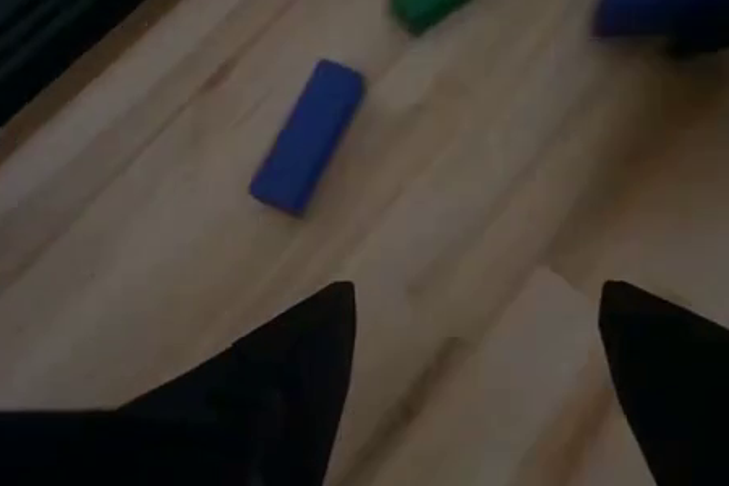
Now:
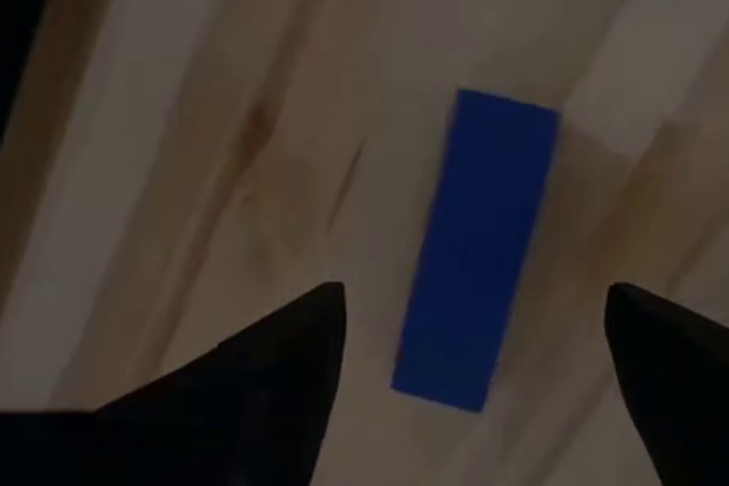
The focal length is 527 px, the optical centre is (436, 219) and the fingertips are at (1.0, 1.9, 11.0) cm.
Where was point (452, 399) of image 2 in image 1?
[284, 200]
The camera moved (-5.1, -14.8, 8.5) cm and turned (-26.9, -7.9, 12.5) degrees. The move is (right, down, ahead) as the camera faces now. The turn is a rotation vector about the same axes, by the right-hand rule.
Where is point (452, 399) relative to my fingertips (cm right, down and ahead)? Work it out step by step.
Match in image 1: (284, 200)
Lens distortion: small
With the camera's turn undone = (284, 200) rotated by (26.9, 7.9, -12.5) degrees = (318, -35)
Parallax in y = -35 - 399 = -434 px
Pixels from centre = -35 - 219 = -254 px
Depth = (focal length · move down - pixels from centre · move ahead) / parallax = (527 · (-14.8) - (-254) · 8.5) / (-434) = (-7799.6 - (-2159)) / (-434) = -5640.6 / (-434) = 13.0 cm
Right of the camera = (x - centre x) · depth / focal length = (452 - 436) · 13.0 / 527 = 0.4 cm
Down from the camera = (y - centre y) · depth / focal length = (399 - 219) · 13.0 / 527 = 4.4 cm
From the fingertips = (right, down, depth) - fingertips = (0.4, 4.4, 13.0) - (1.0, 1.9, 11.0) = (-0.6, 2.5, 2.0) cm
If I closed now, would that point be between the fingertips? no
